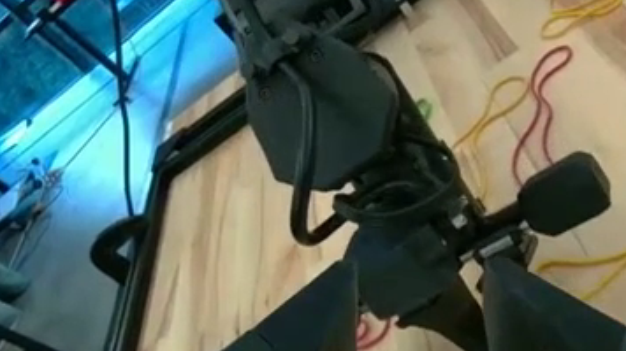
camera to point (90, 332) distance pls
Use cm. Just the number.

261

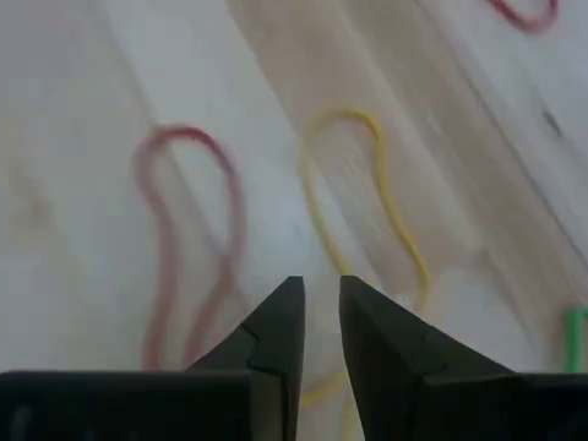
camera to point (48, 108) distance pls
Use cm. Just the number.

14

